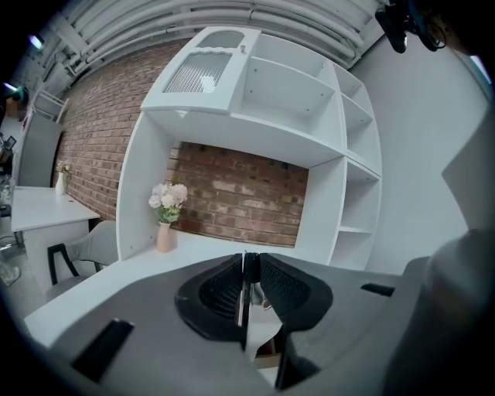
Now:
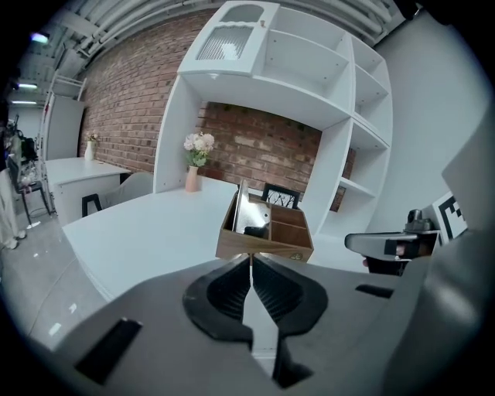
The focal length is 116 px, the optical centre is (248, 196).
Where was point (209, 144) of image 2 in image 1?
[180, 197]
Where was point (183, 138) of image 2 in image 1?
[150, 189]
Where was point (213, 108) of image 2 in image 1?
[187, 148]
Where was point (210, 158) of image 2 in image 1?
[186, 207]
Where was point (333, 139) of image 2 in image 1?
[325, 179]
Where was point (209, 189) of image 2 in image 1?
[185, 248]
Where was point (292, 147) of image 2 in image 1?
[278, 188]
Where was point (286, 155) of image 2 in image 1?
[272, 198]
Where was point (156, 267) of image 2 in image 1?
out of view
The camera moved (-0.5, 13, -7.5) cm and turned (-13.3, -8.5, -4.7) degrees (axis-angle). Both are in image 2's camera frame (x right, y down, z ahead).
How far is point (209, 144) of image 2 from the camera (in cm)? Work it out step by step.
Match in image 1: (180, 197)
Lens distortion: too large to triangulate
Depth by eye: about 49.6 cm
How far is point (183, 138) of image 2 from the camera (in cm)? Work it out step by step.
Match in image 1: (150, 189)
Lens distortion: too large to triangulate
Depth by eye: about 50.3 cm
